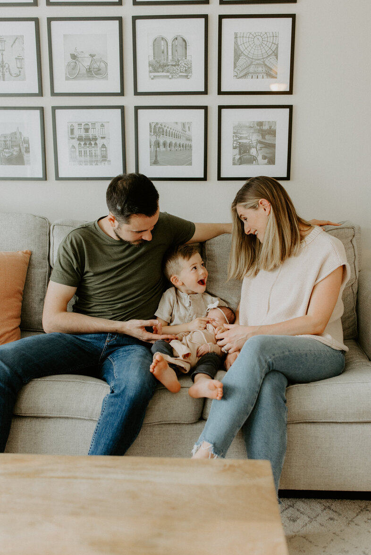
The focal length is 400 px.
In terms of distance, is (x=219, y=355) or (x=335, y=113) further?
(x=335, y=113)

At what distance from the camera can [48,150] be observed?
7.51 ft

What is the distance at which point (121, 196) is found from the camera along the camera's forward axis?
159 cm

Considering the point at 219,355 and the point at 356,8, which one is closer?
the point at 219,355

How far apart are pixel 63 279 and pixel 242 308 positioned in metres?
0.80

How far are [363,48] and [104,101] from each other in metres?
1.42

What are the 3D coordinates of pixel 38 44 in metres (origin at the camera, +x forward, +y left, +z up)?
(2.17, 0.80, 1.27)

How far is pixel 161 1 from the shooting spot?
210cm

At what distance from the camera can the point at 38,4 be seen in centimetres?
214

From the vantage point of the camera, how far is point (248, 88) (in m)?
2.17

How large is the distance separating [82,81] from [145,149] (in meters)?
0.49

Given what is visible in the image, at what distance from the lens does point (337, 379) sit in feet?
4.83

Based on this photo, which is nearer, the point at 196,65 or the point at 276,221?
the point at 276,221

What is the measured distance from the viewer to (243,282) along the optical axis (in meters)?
1.84

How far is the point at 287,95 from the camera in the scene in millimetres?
2171

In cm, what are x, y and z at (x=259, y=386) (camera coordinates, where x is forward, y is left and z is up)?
(134, -25, -37)

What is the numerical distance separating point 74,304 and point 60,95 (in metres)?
1.20

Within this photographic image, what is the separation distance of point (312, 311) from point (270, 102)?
1.26 m

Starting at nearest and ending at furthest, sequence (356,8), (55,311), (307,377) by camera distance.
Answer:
1. (307,377)
2. (55,311)
3. (356,8)

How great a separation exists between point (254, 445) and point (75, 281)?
99cm

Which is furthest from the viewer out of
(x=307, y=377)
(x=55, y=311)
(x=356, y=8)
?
(x=356, y=8)

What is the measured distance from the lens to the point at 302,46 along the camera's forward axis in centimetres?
212

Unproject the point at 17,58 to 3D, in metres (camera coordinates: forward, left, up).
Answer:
(2.19, 0.92, 1.21)
